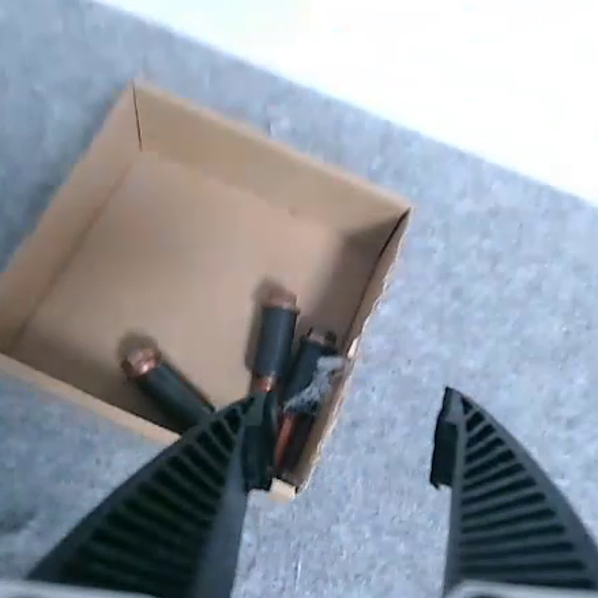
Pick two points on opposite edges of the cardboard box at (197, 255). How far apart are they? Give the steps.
Real span ≈ 15.2 cm
Endpoints: (121, 423), (255, 131)
Apparent span = sqrt((255 - 121)^2 + (423 - 131)^2) = 321 px
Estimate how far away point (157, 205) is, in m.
0.34
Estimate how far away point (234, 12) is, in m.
0.36
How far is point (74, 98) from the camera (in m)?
0.36
